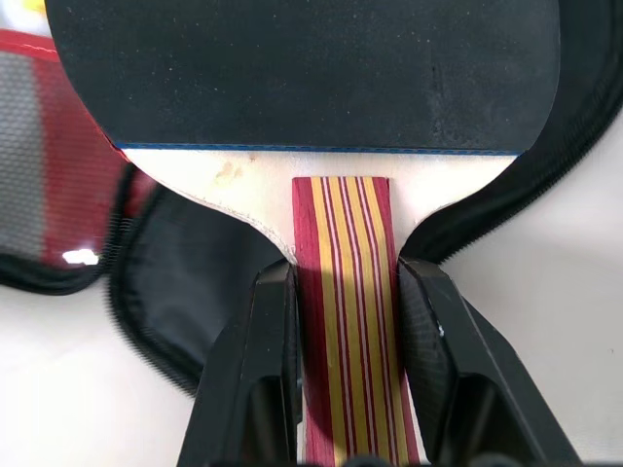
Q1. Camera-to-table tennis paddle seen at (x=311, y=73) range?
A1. Approximately 9.5 cm

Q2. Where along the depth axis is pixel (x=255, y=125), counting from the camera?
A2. Approximately 9.3 cm

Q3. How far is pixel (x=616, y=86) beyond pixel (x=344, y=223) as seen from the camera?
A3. Approximately 7.3 cm

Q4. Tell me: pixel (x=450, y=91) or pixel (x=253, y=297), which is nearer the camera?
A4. Pixel (x=253, y=297)

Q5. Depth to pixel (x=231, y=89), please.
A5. Approximately 9.2 cm

